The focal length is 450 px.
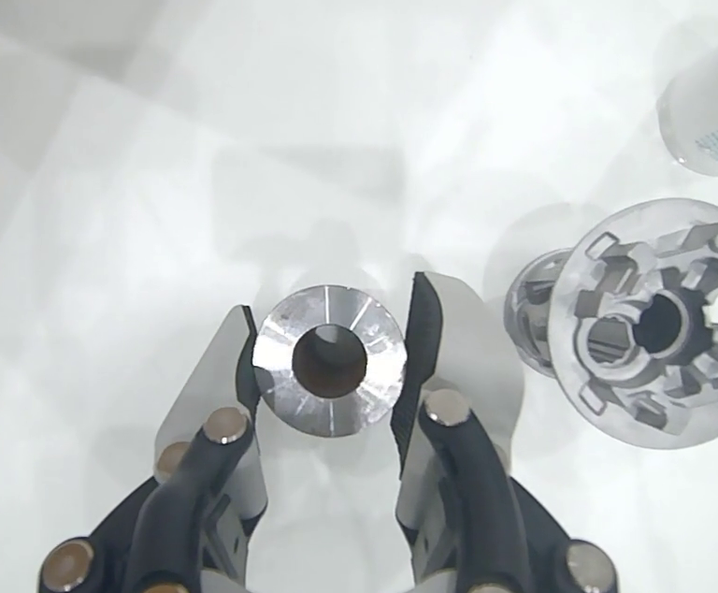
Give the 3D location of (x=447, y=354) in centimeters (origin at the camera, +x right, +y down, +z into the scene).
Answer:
(1.8, 1.3, 9.5)

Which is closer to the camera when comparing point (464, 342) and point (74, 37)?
point (464, 342)

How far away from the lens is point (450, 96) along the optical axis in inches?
6.03

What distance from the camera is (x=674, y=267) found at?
98mm

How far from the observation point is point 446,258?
15.7 centimetres

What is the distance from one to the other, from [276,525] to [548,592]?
0.401 ft

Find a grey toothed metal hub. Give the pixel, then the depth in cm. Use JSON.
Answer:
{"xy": [663, 348], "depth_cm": 10.7}

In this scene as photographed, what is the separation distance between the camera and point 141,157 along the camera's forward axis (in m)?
0.157

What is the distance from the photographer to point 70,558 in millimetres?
67

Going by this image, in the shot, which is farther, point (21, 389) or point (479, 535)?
point (21, 389)

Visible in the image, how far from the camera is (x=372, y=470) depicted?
162 millimetres

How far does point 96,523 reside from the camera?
0.166 metres

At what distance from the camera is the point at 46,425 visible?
0.164 meters

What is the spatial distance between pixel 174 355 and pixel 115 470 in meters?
0.049

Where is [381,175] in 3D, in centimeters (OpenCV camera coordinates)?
(0.7, -4.0, 15.5)

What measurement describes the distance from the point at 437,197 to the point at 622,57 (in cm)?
8.1

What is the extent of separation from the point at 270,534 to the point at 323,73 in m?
0.167
